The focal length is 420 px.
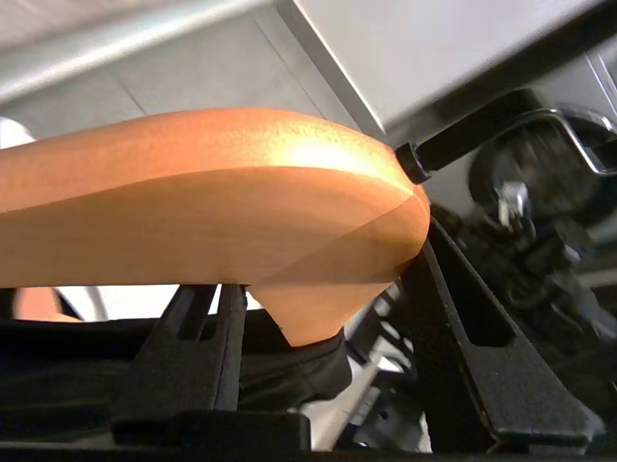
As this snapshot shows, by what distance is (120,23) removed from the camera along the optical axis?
82.9 centimetres

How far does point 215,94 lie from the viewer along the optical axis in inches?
51.17

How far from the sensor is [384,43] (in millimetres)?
1347

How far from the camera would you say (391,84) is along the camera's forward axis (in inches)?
55.53
